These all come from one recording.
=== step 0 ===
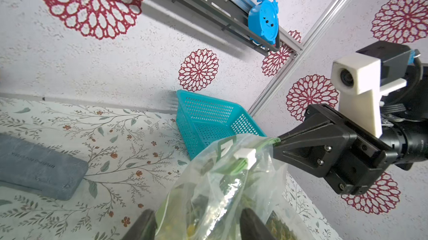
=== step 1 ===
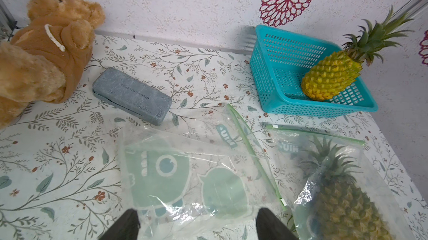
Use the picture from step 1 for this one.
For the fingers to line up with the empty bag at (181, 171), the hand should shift 4.3 cm left.
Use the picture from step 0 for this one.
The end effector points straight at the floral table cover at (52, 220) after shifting 24.5 cm left and 17.0 cm down.
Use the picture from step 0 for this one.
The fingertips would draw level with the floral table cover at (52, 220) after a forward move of 11.4 cm.
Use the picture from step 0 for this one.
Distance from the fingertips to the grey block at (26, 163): 35.2 cm.
